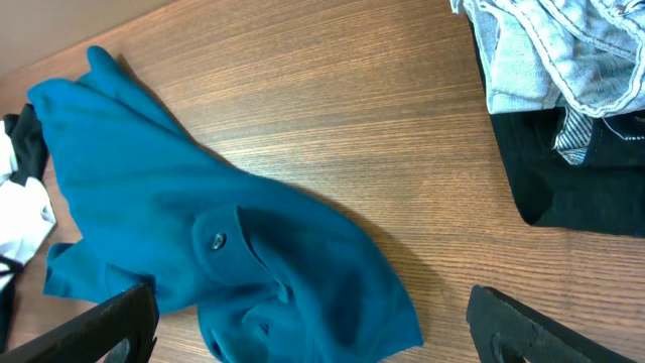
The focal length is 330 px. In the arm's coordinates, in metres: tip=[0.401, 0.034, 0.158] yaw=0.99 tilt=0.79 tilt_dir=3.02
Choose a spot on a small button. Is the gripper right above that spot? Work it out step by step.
Small button: at (218, 242)
Where the gripper would land: (405, 284)
Gap right in the picture: about -0.103 m
Gap up in the picture: about 0.024 m
Picture right, in the arm's axes = (cos(yaw), sin(yaw)) = (cos(0.99), sin(0.99)) = (0.549, 0.836)
Picture up, in the arm's axes = (-sin(yaw), cos(yaw)) = (-0.836, 0.549)
Move = gap right * picture right + gap up * picture up = -0.103 * (0.549, 0.836) + 0.024 * (-0.836, 0.549) = (-0.077, -0.073) m
Goal = tip + move = (0.401, 0.034) + (-0.077, -0.073) = (0.324, -0.039) m
Distance to move = sqrt((-0.077)^2 + (-0.073)^2) = 0.106 m
Lined up (within 0.02 m)? 0.106 >= 0.02, so no
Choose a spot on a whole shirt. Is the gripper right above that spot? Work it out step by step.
Whole shirt: at (243, 250)
Where the gripper would land: (405, 284)
Gap right in the picture: about -0.083 m
Gap up in the picture: about 0.019 m
Picture right, in the arm's axes = (cos(yaw), sin(yaw)) = (cos(0.99), sin(0.99)) = (0.549, 0.836)
Picture up, in the arm's axes = (-sin(yaw), cos(yaw)) = (-0.836, 0.549)
Move = gap right * picture right + gap up * picture up = -0.083 * (0.549, 0.836) + 0.019 * (-0.836, 0.549) = (-0.061, -0.059) m
Goal = tip + move = (0.401, 0.034) + (-0.061, -0.059) = (0.340, -0.025) m
Distance to move = sqrt((-0.061)^2 + (-0.059)^2) = 0.085 m
Lined up (within 0.02 m)? 0.085 >= 0.02, so no
